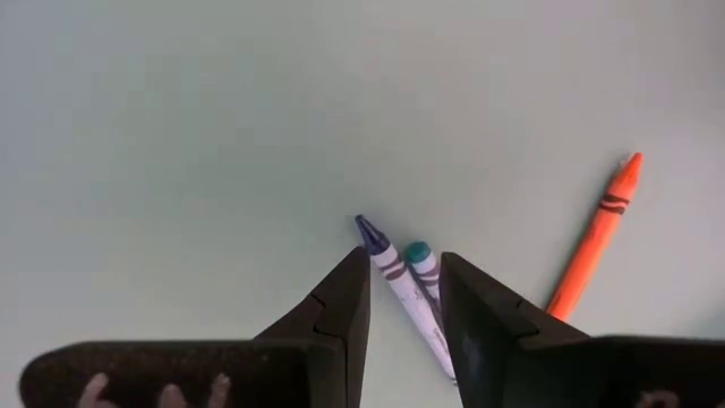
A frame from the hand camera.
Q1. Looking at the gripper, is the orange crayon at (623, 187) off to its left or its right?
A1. right

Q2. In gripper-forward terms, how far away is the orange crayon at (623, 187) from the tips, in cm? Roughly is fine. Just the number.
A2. 4

